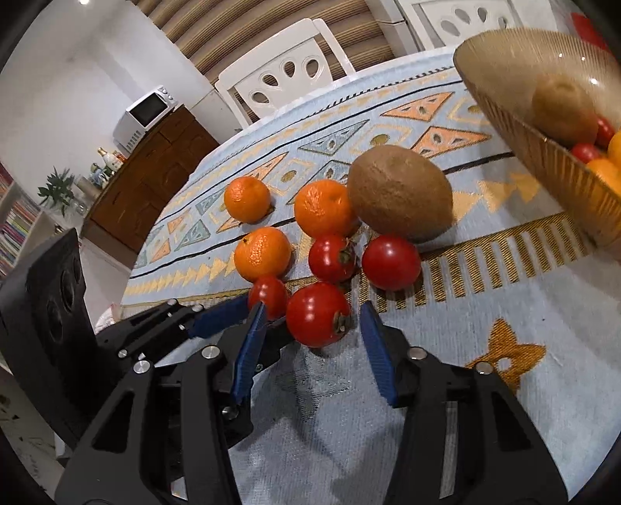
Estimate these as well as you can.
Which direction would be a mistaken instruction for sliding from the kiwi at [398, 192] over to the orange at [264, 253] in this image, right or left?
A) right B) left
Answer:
A
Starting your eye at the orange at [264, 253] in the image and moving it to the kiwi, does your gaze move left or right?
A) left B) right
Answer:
B
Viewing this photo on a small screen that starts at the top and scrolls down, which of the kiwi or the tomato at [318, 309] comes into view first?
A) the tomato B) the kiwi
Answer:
B
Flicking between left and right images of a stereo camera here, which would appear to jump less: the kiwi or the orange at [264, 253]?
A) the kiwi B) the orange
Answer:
B
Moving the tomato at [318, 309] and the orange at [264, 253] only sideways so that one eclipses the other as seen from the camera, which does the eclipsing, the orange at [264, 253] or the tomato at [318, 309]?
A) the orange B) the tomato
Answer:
B
